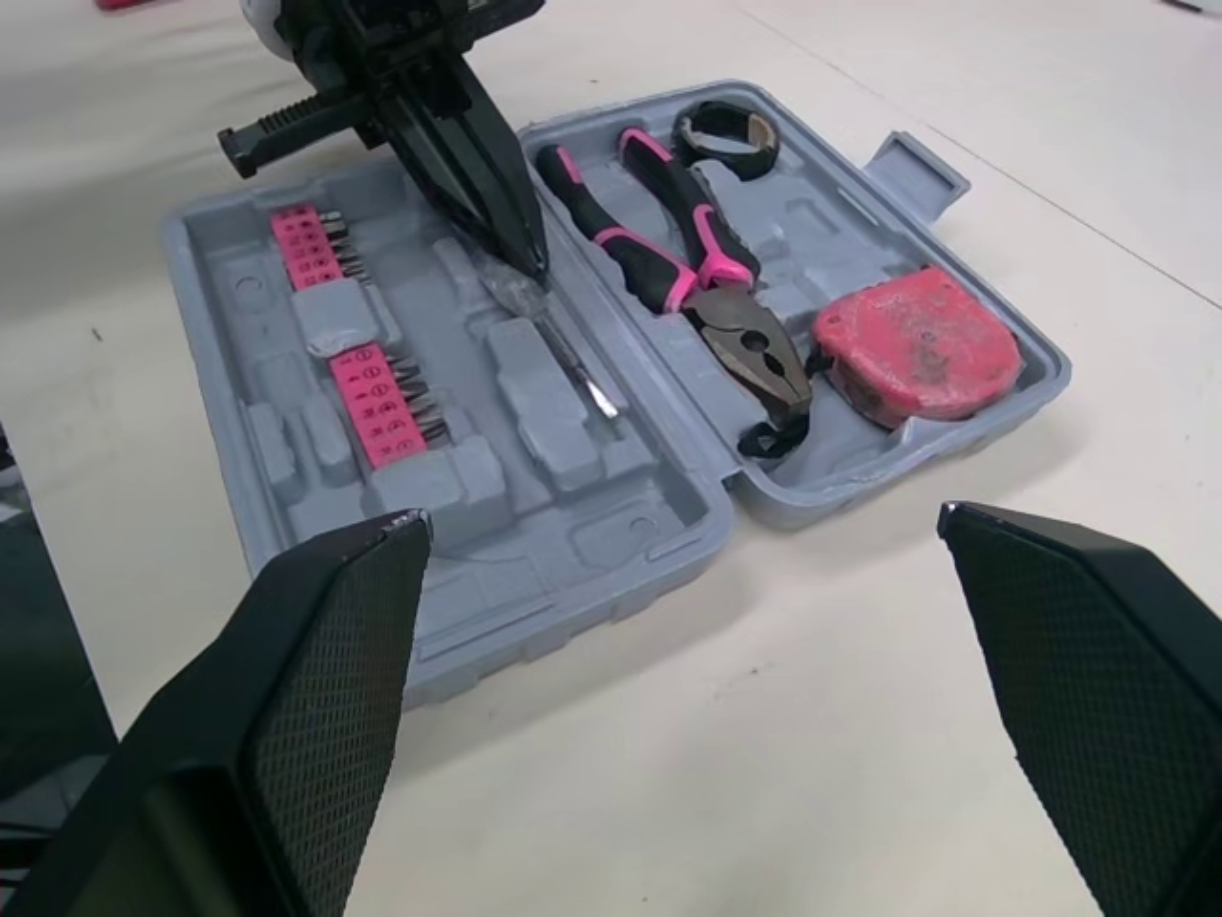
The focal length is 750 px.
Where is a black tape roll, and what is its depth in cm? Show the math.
Pixel: (715, 119)
Edge pixels: (674, 125), (778, 152)
Apparent span = √((778 − 674)² + (152 − 125)²) = 107 px
Physical span ≈ 4.5 cm
Distance = focal length × physical span / apparent span = 750 × 4.5 / 107 = 31.5 cm
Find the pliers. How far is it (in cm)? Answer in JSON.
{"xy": [739, 329], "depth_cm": 24.5}
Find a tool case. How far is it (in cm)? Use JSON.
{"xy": [575, 514], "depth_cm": 20.7}
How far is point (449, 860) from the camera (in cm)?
16.2
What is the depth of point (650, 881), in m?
0.162
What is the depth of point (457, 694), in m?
0.181
